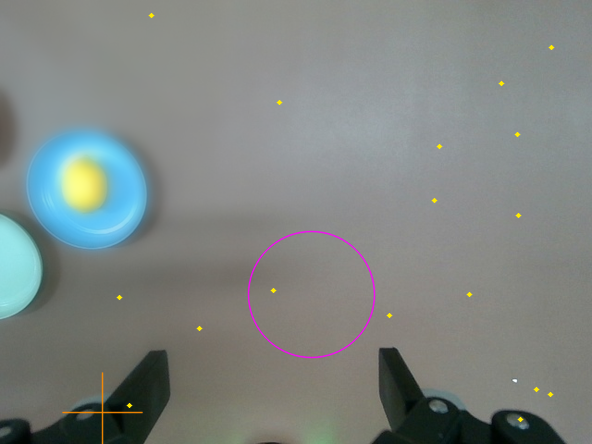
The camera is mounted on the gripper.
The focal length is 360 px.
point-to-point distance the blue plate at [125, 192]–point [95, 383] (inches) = 14.9
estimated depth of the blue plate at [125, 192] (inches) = 24.1
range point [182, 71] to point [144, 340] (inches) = 19.2
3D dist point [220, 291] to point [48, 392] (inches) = 15.6
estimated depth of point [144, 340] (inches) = 26.2
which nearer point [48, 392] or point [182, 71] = point [182, 71]
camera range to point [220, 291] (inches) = 25.6
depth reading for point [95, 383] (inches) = 26.8
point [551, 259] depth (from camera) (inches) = 25.3
